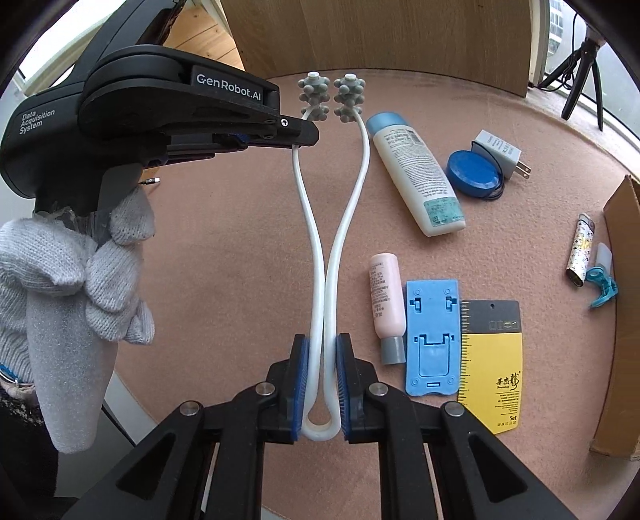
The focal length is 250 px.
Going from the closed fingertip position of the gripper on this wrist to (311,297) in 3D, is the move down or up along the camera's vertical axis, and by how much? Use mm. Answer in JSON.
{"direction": "up", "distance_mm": 22}

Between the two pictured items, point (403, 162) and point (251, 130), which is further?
point (403, 162)

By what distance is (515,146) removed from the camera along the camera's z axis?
18.3 centimetres

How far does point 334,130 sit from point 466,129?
6.13 inches

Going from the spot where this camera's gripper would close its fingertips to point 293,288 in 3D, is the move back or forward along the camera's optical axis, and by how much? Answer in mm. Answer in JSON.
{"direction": "forward", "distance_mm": 60}

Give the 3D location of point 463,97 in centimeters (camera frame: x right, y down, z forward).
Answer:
(19.7, -24.9, 23.0)

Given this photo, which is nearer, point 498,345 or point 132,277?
point 132,277

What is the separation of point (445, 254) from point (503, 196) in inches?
3.56

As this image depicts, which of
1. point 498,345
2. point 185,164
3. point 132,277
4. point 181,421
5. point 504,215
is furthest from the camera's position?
point 185,164

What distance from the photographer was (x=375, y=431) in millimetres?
63

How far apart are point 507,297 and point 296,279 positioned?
0.163 m

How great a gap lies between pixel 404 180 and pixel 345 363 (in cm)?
14.7

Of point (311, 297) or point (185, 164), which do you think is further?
point (185, 164)

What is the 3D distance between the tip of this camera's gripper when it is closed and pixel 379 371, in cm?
5.0

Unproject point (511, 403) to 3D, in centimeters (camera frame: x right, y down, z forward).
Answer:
(12.8, 8.4, 11.3)

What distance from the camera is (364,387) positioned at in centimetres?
7.8

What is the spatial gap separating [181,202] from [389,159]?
0.262 m

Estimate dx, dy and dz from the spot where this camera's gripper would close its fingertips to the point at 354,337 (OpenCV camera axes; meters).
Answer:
(0.021, 0.004, 0.035)

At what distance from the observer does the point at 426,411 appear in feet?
0.221

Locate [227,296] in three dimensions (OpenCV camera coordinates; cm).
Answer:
(-8.2, 1.6, 20.4)

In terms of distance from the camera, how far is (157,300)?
0.752 ft

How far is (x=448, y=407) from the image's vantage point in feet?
0.210

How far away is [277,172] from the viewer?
0.809 ft

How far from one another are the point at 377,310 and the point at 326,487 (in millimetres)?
133

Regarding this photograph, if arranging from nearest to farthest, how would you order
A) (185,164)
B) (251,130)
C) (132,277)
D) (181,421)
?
(181,421) < (132,277) < (251,130) < (185,164)

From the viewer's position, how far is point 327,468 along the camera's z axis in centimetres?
13.3

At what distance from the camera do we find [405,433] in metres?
0.055
